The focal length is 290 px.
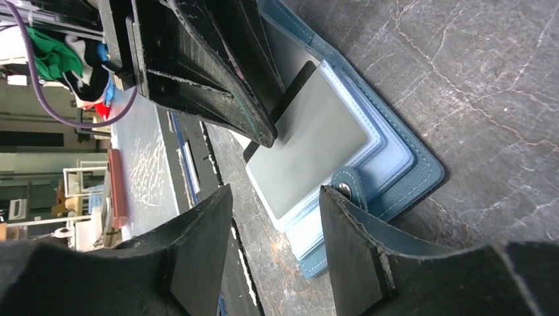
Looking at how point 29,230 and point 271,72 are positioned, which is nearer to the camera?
point 271,72

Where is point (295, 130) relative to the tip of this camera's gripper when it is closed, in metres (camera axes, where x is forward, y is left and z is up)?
(0.016, -0.012, 0.033)

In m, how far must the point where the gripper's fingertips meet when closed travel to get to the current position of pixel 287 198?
0.02

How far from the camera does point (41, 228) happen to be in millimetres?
3071

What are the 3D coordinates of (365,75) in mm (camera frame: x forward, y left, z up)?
(142, -44, 42)

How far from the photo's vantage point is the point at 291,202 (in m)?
0.17

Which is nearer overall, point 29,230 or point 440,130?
point 440,130

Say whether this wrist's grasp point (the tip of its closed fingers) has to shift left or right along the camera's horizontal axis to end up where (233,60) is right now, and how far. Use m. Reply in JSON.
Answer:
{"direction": "left", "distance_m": 0.021}

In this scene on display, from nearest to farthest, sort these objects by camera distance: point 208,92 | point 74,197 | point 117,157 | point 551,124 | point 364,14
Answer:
point 551,124, point 364,14, point 208,92, point 117,157, point 74,197

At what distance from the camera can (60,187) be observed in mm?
4453

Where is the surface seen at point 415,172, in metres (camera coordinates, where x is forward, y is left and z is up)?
(0.118, -0.057, -0.006)

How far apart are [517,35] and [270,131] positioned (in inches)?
4.30

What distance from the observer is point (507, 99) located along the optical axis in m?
0.10

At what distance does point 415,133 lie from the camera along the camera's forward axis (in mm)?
122

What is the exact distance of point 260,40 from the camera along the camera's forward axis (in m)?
0.16

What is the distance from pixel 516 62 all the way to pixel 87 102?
1.00 meters

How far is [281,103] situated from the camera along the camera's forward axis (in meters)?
0.17

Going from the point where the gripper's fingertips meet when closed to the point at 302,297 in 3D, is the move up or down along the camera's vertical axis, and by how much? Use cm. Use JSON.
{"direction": "down", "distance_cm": 7.2}

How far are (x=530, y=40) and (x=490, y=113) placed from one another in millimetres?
25

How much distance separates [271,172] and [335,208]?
3.08 inches

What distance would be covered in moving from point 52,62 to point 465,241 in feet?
3.19

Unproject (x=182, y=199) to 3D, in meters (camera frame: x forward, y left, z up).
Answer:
(0.350, 0.118, -0.050)

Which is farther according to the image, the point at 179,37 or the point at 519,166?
the point at 179,37

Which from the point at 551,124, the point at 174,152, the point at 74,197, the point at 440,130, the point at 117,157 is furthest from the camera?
the point at 74,197

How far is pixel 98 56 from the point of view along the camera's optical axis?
76.9cm

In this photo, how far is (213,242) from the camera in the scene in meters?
0.11

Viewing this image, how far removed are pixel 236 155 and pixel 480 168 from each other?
18.2 cm
